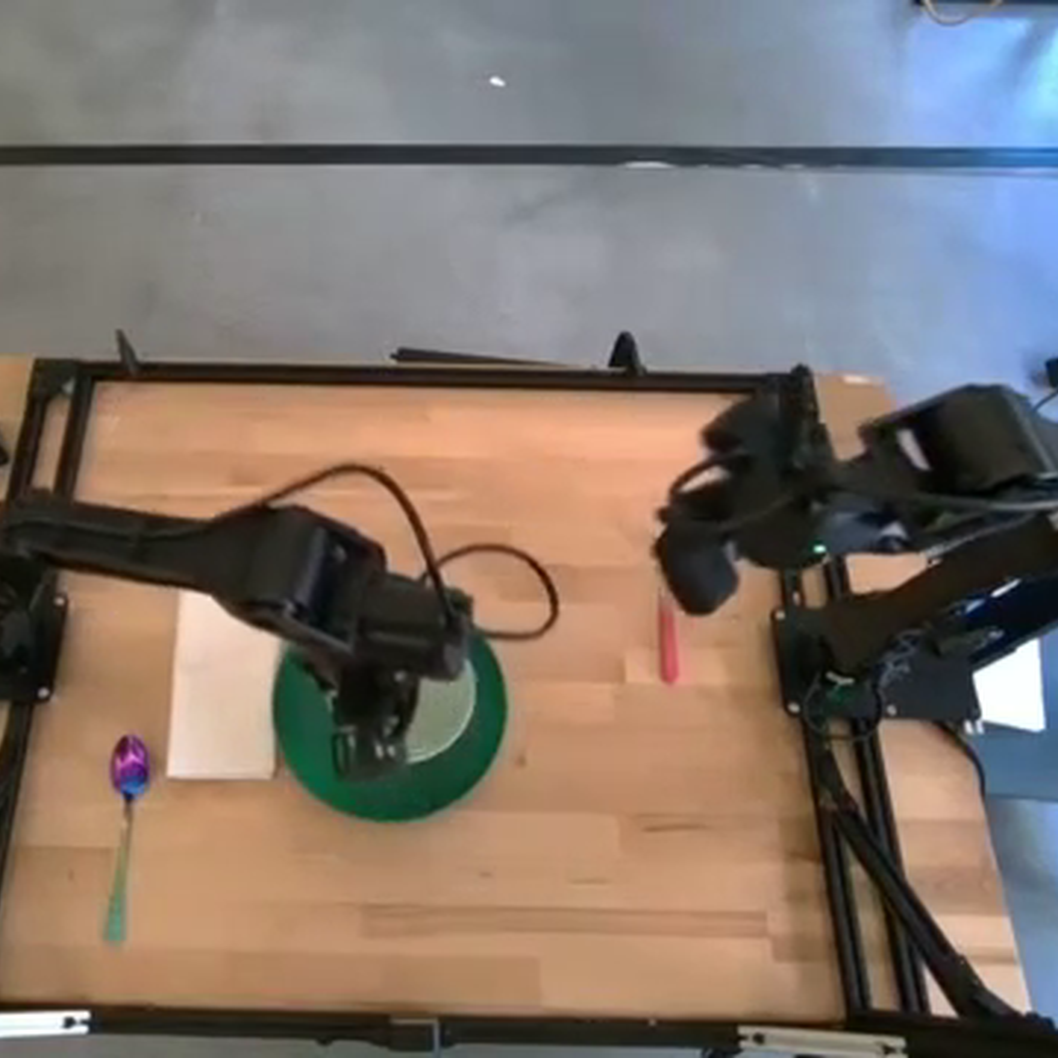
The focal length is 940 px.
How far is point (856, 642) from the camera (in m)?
0.90
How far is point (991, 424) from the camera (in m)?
0.52
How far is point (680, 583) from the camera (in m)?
0.63
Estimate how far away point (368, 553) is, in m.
0.62
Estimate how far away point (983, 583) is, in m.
0.78
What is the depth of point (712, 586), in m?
0.63
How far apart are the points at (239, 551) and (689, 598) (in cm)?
30.2
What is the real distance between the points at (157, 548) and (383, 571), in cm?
21.5
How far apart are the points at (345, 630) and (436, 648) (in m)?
0.06
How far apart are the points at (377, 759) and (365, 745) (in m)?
0.01
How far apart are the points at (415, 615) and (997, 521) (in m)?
0.34
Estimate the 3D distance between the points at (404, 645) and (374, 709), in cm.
13.5
